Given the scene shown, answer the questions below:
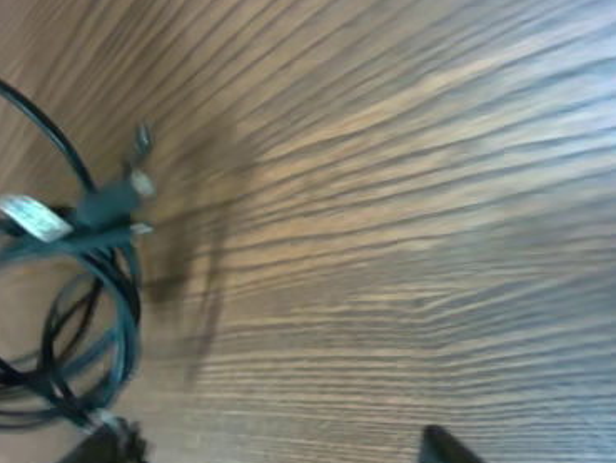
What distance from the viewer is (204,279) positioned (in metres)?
0.275

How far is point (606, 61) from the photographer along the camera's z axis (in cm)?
15.2

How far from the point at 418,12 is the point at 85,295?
0.275 m

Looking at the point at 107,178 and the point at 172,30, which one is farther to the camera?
the point at 107,178

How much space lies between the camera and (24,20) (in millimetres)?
334

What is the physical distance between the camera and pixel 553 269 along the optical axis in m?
0.171

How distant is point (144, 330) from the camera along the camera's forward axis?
1.045ft

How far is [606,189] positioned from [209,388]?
216 mm

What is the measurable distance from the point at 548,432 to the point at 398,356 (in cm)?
5.8

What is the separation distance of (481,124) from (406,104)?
0.027m

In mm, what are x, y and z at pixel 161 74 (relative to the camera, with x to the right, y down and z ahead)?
(-72, -76, 264)

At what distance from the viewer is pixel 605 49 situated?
15.2cm

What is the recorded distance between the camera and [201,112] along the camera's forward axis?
25.2cm

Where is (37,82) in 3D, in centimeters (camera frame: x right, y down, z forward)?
(-17.1, -9.4, 33.7)

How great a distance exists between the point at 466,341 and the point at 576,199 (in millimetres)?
62

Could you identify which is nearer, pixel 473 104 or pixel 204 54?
pixel 473 104

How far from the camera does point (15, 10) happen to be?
0.337 m

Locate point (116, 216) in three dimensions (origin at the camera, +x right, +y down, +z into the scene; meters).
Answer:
(-0.073, -0.006, 0.203)

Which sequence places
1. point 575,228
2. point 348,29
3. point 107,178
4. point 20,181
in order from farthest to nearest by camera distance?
1. point 20,181
2. point 107,178
3. point 348,29
4. point 575,228

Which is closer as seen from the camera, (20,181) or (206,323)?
(206,323)

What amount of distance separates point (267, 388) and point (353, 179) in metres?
0.116

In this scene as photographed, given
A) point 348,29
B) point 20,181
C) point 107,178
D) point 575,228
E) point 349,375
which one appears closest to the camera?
point 575,228

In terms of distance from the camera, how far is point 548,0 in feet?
0.518
